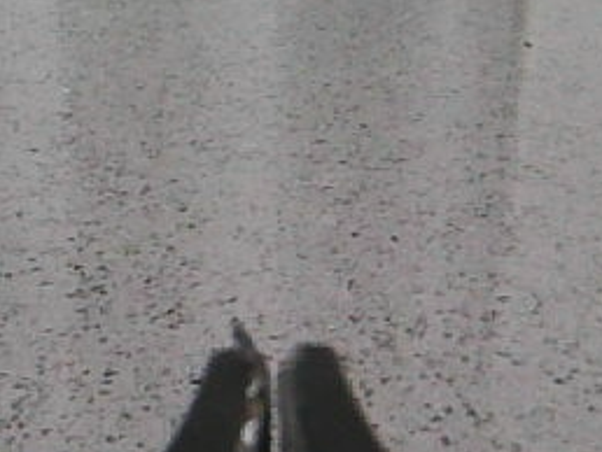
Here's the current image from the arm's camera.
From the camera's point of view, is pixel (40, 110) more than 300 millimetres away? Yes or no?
yes
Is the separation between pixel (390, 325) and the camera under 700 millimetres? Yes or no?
yes
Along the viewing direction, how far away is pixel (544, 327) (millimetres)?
298 millimetres
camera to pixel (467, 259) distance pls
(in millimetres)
326 millimetres
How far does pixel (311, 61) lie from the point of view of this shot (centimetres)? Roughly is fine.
46 centimetres
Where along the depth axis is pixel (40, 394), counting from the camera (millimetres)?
267 millimetres
